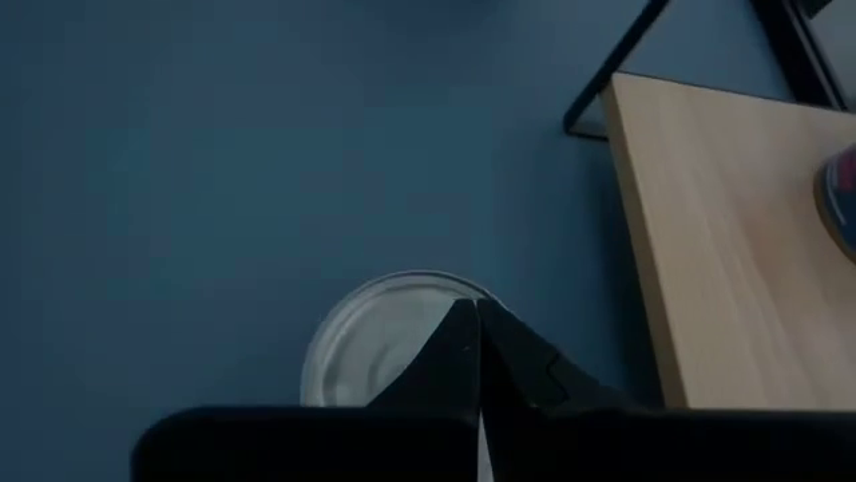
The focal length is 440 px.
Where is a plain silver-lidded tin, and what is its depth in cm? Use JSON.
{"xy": [376, 328], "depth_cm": 15.7}
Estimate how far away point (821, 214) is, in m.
0.215
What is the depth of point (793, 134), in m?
0.238
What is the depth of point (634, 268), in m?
0.230
